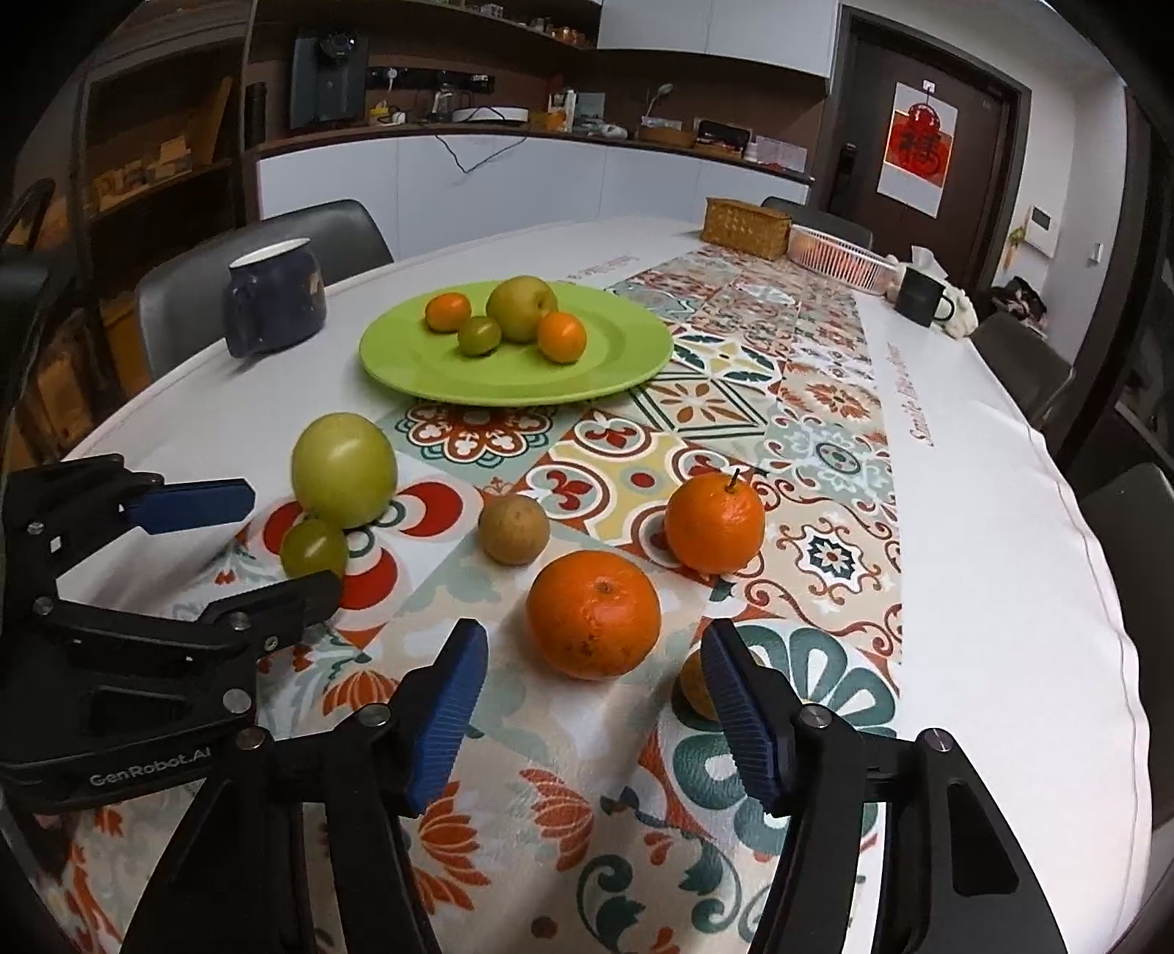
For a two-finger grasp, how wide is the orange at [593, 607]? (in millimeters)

About 39 millimeters

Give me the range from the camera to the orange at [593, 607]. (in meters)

About 0.124 meters

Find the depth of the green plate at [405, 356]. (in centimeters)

About 27.0 centimeters

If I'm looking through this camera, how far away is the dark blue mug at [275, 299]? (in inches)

About 10.6 inches

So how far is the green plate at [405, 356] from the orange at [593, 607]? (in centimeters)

About 23.0 centimeters

